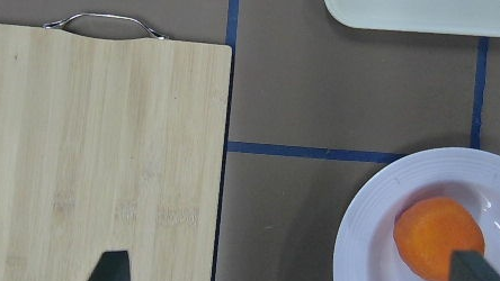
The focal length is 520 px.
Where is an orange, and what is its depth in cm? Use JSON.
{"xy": [435, 227], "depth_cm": 44.8}
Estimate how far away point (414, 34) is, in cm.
50.0
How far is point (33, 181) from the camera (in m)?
0.480
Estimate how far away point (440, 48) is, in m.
0.500
